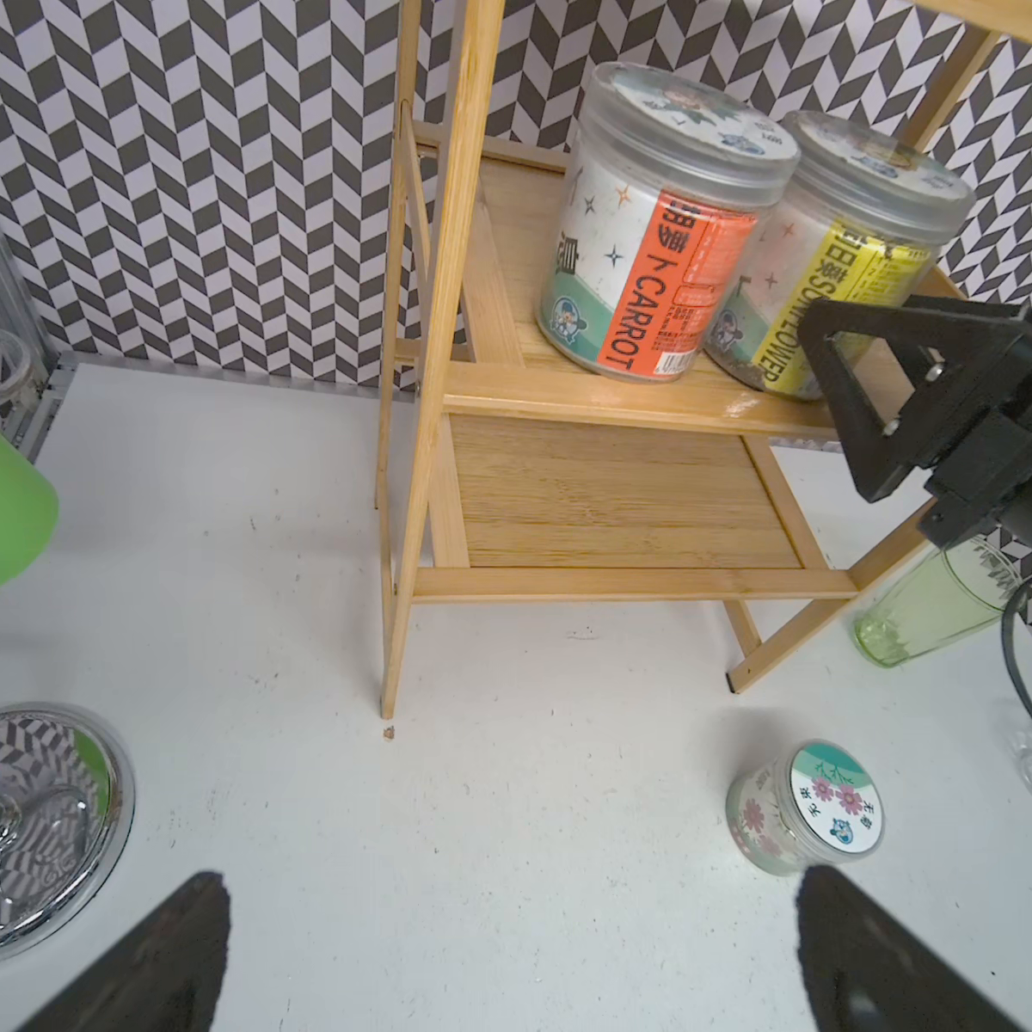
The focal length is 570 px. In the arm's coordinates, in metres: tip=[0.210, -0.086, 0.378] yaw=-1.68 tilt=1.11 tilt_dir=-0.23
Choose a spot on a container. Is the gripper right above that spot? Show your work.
Container: at (678, 169)
Where the gripper would land: (362, 975)
Gap right in the image ≈ 0.059 m
Gap up in the image ≈ 0.199 m
Image right, in the arm's axes = (cos(yaw), sin(yaw)) = (cos(-1.68), sin(-1.68)) = (-0.109, -0.994)
Image up, in the arm's axes = (-sin(yaw), cos(yaw)) = (0.994, -0.109)
Move = gap right · image right + gap up · image up = 0.059 · (-0.109, -0.994) + 0.199 · (0.994, -0.109) = (0.191, -0.080) m
Goal = tip + move = (0.210, -0.086) + (0.191, -0.080) = (0.401, -0.166) m
Length of the move = √(0.191² + (-0.080)²) = 0.207 m
Lined up (within 0.02 m)? 0.207 ≥ 0.02, so no
